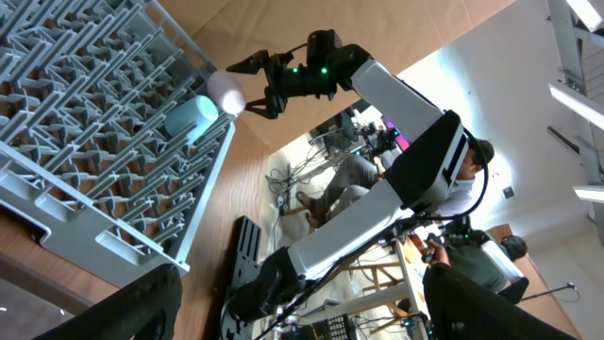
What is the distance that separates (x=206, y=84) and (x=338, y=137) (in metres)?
2.409

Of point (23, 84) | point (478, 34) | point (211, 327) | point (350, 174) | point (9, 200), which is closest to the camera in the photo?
point (9, 200)

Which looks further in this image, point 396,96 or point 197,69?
point 197,69

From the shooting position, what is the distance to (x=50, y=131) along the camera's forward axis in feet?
1.359

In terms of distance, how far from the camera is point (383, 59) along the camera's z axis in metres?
0.819

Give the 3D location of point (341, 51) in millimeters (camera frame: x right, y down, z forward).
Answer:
(69, -225, 579)

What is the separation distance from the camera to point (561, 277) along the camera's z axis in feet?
13.691

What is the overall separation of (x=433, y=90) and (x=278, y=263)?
3.782 metres

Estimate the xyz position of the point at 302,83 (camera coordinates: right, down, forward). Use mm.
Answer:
(-4, -167, 591)

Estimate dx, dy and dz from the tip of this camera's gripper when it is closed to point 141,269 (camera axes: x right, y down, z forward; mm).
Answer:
(-206, 92, 290)

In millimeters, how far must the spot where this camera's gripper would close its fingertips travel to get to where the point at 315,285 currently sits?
444

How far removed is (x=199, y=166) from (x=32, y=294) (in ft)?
1.047

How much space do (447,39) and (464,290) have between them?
2.839 feet

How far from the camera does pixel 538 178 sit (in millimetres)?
4138

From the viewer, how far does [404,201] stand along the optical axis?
0.437 m

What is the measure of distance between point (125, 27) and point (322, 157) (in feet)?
8.225

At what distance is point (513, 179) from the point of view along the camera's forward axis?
13.656ft

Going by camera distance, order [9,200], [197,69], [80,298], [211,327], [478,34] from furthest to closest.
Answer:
[478,34] → [197,69] → [211,327] → [80,298] → [9,200]

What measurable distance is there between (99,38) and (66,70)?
12.6 centimetres

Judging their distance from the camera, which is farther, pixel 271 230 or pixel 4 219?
pixel 271 230

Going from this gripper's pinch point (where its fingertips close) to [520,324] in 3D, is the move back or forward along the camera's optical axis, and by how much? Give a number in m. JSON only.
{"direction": "back", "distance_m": 0.036}

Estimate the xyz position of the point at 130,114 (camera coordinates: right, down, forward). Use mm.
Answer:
(-311, -99, 545)

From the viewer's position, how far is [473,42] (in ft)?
11.388

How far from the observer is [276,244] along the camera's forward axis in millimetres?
2129

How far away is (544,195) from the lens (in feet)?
13.825

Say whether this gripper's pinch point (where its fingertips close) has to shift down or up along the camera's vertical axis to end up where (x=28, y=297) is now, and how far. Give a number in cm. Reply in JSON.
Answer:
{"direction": "down", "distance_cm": 10.2}

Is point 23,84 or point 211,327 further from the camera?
point 211,327
